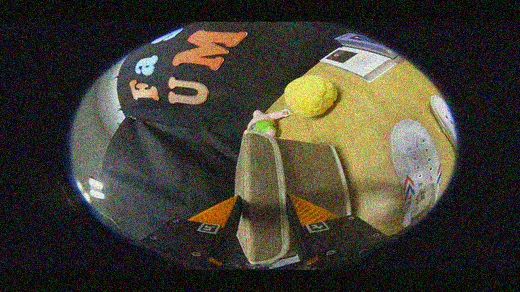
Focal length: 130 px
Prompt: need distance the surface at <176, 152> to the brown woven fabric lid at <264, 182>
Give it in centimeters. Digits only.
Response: 99.3

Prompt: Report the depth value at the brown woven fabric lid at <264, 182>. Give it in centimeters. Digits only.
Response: 14.5

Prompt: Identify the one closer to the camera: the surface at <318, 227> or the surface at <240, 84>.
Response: surface at <318, 227>

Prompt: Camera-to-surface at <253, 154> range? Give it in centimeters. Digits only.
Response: 16.0

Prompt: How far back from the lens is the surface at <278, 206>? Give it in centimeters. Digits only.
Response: 13.3

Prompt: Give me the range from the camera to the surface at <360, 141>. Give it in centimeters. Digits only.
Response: 22.4

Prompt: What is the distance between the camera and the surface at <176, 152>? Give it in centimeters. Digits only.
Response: 87.8

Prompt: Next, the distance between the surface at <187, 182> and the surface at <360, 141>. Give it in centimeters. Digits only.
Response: 102.0

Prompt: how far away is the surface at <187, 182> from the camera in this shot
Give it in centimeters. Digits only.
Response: 83.8

